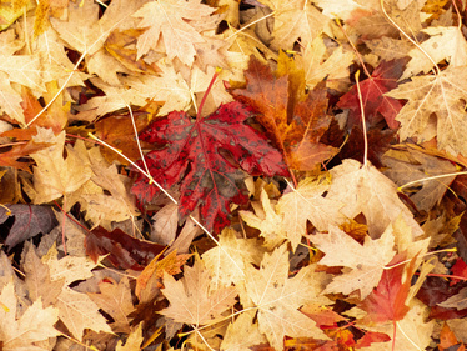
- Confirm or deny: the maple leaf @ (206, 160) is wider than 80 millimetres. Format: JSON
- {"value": true}
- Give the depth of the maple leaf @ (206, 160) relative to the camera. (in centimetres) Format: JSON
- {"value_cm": 30.9}
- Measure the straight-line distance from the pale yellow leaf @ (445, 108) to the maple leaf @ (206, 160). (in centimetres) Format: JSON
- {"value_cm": 17.8}
